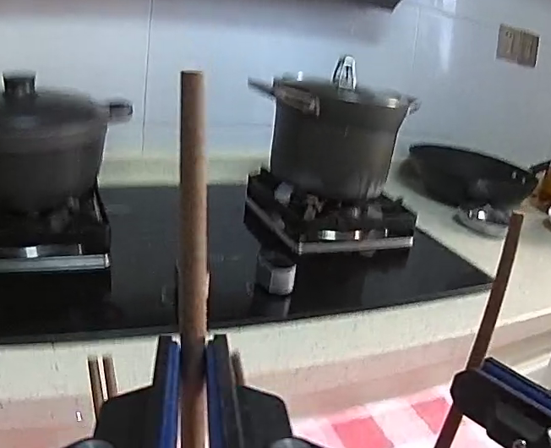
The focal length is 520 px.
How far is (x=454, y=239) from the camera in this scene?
2.848 ft

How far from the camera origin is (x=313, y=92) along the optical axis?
0.694m

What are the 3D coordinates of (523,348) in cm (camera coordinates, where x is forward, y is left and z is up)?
(72.5, -38.8, -18.7)

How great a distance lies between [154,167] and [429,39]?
0.703 meters

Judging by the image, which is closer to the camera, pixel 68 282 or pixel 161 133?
pixel 68 282

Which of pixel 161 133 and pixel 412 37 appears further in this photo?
pixel 412 37

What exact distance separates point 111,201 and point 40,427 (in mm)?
463

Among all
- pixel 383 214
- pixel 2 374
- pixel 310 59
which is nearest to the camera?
pixel 2 374

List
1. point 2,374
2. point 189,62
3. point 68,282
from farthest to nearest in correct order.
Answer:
point 189,62
point 68,282
point 2,374

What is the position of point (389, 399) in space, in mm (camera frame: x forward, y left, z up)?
(597, -142, -209)

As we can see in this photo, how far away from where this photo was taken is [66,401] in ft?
1.314

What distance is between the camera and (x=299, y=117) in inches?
28.47

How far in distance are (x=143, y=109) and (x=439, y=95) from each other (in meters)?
0.712

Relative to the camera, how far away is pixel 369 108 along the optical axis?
693 mm

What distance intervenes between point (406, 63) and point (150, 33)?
58.5 centimetres

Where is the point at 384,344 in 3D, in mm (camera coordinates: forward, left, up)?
(546, -120, -128)

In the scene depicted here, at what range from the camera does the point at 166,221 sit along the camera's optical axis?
76.0 cm

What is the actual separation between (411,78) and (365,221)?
1.798ft

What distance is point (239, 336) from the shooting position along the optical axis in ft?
1.727

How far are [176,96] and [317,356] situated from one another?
2.026 ft

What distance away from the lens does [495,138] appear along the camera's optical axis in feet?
4.399

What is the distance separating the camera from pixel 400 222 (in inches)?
30.78

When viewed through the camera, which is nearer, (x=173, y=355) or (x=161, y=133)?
(x=173, y=355)
